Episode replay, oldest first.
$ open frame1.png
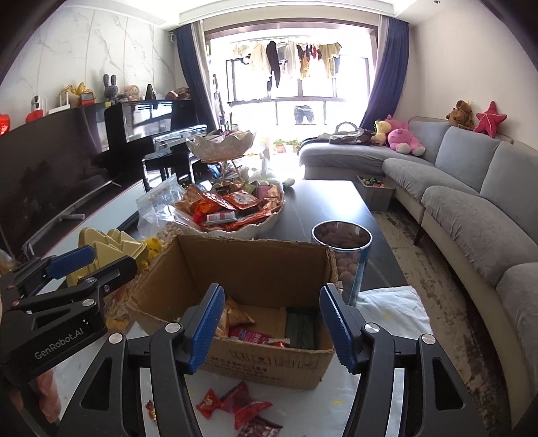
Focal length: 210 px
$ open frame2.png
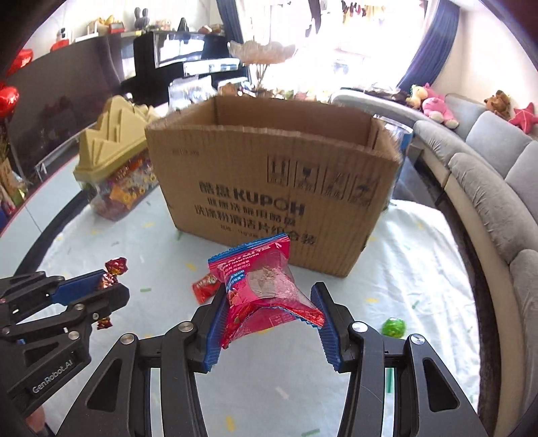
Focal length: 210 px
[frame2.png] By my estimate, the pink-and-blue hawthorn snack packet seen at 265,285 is 3.7 inches from the camera.
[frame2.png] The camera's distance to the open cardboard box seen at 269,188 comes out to 6.5 inches.
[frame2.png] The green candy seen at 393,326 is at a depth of 6.2 inches.
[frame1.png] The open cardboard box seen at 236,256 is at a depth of 11.6 inches.
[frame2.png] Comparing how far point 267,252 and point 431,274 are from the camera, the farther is point 431,274.
